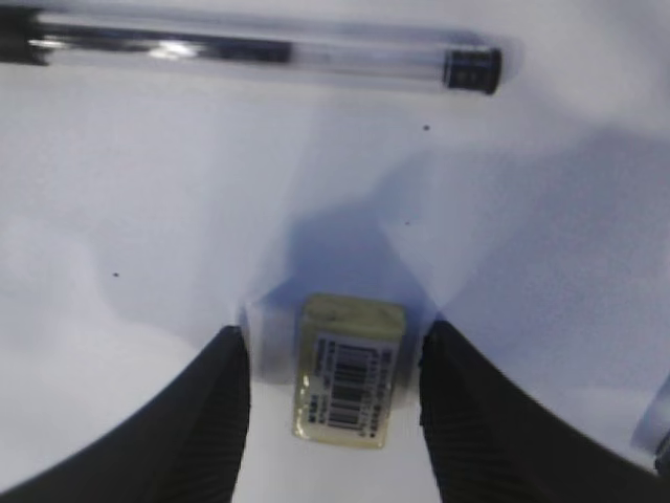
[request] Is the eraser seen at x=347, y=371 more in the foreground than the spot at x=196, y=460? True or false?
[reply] False.
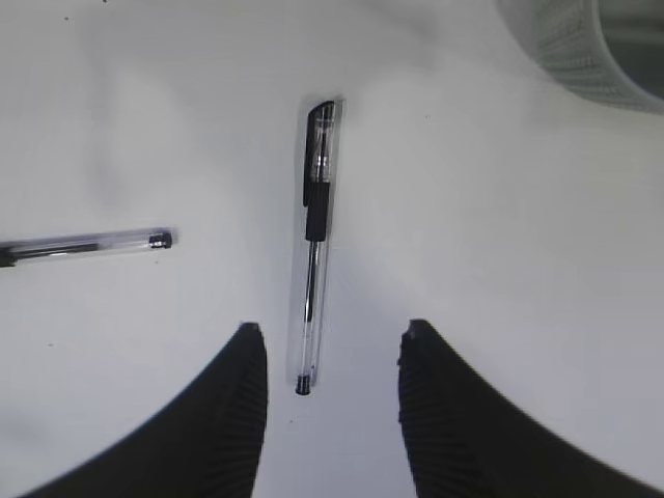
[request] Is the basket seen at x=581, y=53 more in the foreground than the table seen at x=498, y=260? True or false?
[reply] True.
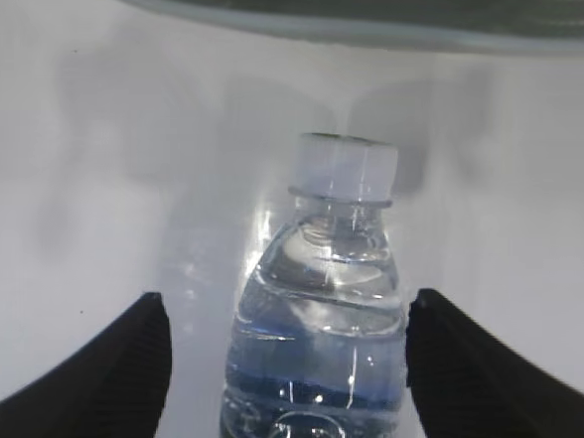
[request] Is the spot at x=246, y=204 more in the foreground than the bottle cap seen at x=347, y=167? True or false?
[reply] False.
